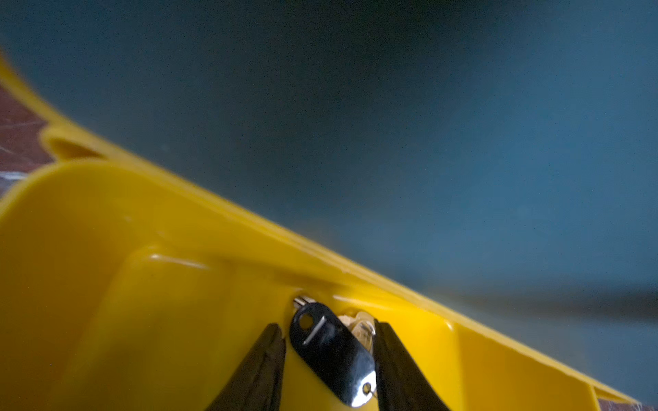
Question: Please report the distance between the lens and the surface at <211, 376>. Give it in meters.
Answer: Close to 0.088 meters.

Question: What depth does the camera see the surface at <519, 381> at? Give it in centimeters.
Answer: Somewhere near 11.9 centimeters.

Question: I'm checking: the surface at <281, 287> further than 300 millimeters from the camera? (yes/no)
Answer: No

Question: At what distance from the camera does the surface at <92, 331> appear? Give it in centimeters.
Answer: The surface at <92, 331> sits about 7.8 centimeters away.

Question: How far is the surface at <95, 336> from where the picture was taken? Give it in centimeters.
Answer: It's 7.8 centimeters away.

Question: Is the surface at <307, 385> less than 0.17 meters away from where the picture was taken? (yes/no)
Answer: Yes

